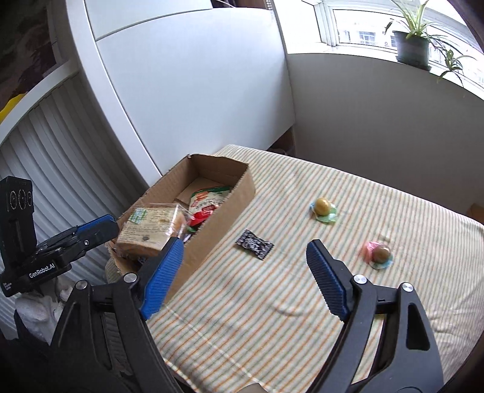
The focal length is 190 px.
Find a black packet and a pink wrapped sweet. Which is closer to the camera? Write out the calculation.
Black packet: pixel (254, 243), depth ≈ 25.9 cm
Pink wrapped sweet: pixel (378, 253), depth ≈ 18.9 cm
Compare the depths: 18.9 < 25.9
Answer: pink wrapped sweet
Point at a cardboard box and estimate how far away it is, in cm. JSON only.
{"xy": [211, 229], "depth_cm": 25.5}
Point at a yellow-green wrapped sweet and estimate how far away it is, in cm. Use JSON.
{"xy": [323, 208], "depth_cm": 26.5}
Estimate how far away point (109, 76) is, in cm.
22.4
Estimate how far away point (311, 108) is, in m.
0.679
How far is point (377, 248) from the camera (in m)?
0.194
